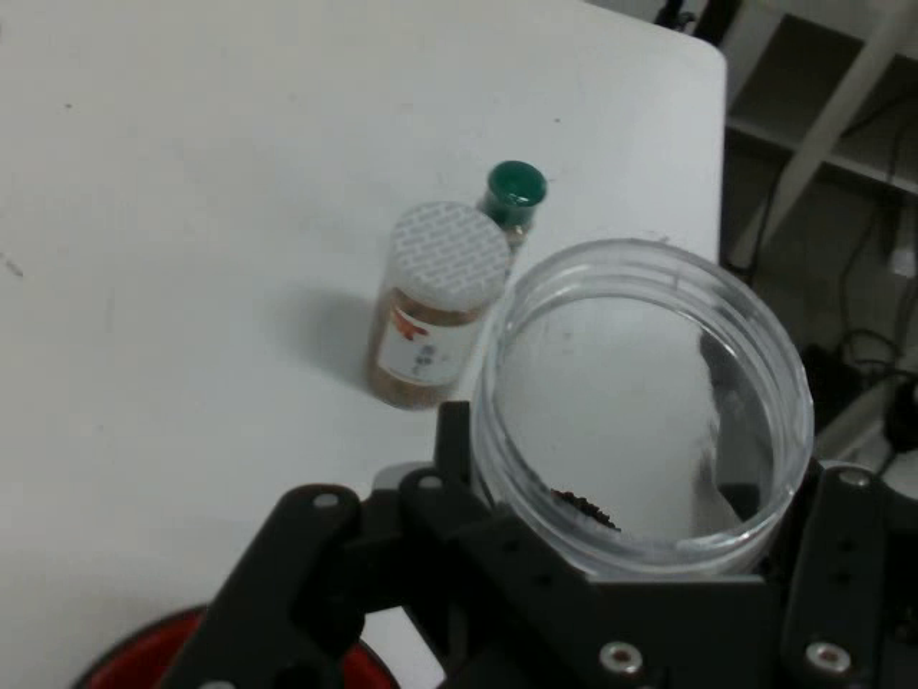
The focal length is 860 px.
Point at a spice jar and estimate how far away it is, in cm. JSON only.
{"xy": [448, 251], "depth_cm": 44.4}
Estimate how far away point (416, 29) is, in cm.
73.5
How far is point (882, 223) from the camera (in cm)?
151.4
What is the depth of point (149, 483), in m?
0.465
